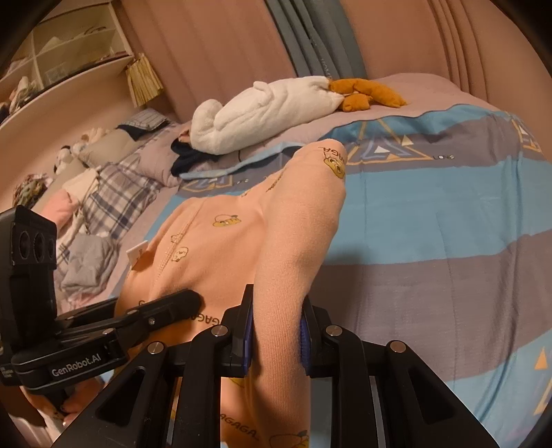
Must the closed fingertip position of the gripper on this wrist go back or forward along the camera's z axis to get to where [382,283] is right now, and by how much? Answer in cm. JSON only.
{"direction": "forward", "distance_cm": 12.2}

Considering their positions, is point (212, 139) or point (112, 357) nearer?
point (112, 357)

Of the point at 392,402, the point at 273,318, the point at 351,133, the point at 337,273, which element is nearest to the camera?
the point at 392,402

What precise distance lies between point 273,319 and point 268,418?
0.169 feet

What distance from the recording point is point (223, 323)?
8.7 centimetres

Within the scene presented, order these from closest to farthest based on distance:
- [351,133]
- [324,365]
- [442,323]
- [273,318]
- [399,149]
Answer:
[324,365] → [273,318] → [442,323] → [399,149] → [351,133]

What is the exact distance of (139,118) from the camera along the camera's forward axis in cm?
109.9

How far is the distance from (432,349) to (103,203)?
1.120 m

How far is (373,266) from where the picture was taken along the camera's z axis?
0.905 feet

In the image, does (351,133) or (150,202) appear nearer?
(351,133)

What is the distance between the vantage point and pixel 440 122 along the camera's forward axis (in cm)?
38.0

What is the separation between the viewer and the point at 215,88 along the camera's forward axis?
1.221 m

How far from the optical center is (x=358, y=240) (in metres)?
0.318

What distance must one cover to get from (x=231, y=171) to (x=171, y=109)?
1.257 meters

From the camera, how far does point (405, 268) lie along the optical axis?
0.821 feet

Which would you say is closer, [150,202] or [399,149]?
[399,149]

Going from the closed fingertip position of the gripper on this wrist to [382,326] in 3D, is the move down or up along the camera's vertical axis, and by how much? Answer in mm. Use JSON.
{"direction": "down", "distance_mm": 68}

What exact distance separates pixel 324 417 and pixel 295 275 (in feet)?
0.611

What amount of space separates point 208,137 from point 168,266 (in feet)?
2.101

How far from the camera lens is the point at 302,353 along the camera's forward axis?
8.1cm

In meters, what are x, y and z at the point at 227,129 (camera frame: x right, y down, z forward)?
(-0.156, -0.346, 0.610)

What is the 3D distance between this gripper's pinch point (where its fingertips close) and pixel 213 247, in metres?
0.057

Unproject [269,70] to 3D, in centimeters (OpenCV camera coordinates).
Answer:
(-3.8, -106.6, 105.8)

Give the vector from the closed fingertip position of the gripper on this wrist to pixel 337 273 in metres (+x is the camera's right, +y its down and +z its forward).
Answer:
(0.086, 0.014, 0.161)

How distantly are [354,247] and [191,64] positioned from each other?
1.634m

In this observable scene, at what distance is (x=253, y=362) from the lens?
0.083m

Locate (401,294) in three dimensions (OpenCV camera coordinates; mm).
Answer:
(159, 73, 229)
